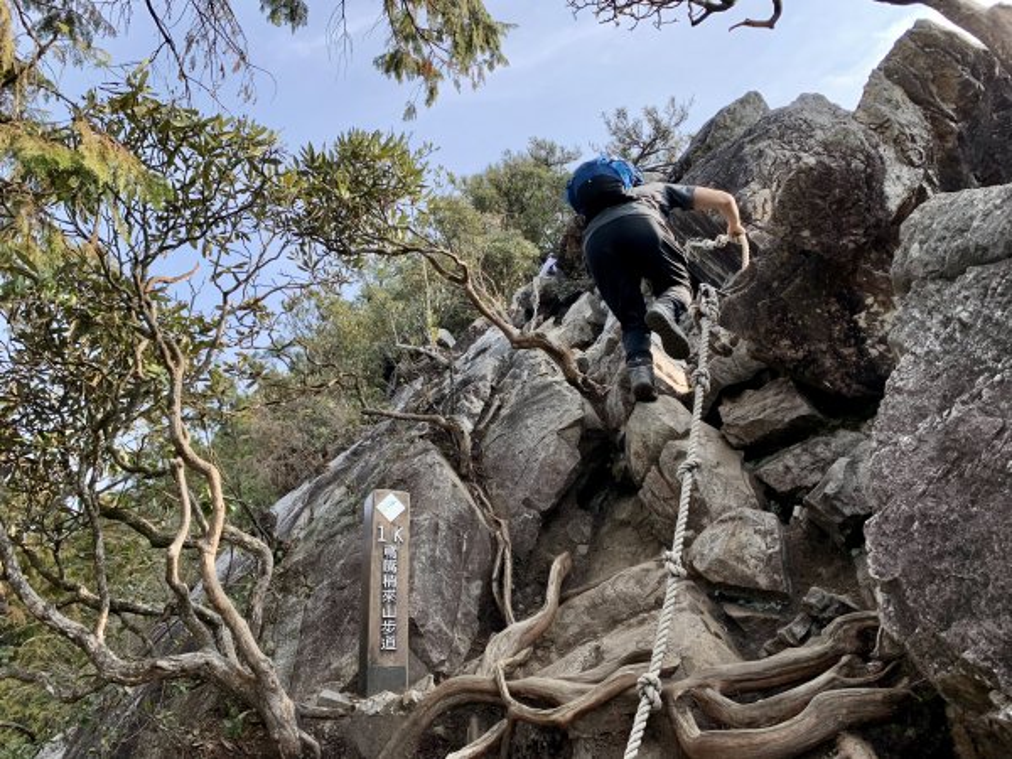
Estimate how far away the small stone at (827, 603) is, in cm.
443.4
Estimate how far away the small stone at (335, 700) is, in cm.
543.4
